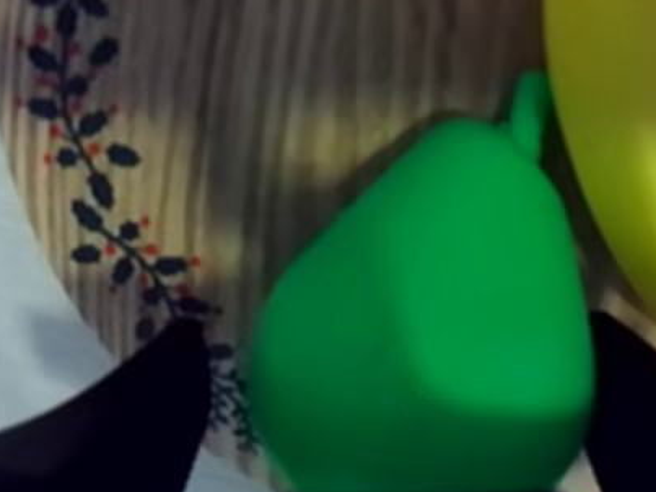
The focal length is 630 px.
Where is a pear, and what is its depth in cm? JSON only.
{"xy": [430, 274], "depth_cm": 10.5}
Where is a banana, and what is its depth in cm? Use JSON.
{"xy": [651, 123], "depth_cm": 10.2}
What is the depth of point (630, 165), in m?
0.11
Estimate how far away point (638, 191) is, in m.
0.11
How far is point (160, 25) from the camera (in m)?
0.12
